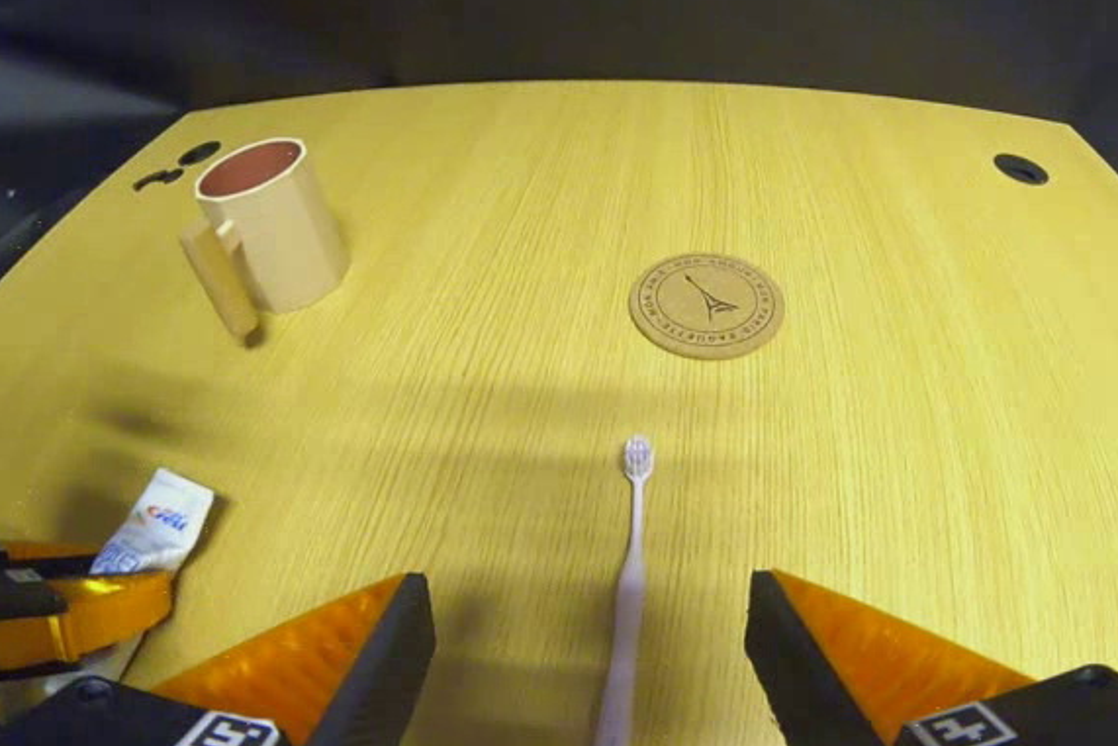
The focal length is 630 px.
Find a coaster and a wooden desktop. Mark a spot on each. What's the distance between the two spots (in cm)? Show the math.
Coaster: pixel (707, 304), depth ≈ 36.2 cm
Wooden desktop: pixel (972, 474), depth ≈ 25.5 cm
Offset across the image ≈ 15.2 cm
Depth offset = 36.2 - 25.5 = 10.7 cm
Total distance = √(offset across the image² + depth offset²) = √(15.2² + 10.7²) = 18.6 cm
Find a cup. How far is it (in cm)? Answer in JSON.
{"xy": [269, 224], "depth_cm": 33.9}
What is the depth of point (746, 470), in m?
0.276
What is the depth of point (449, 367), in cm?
34.1
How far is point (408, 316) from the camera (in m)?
0.375
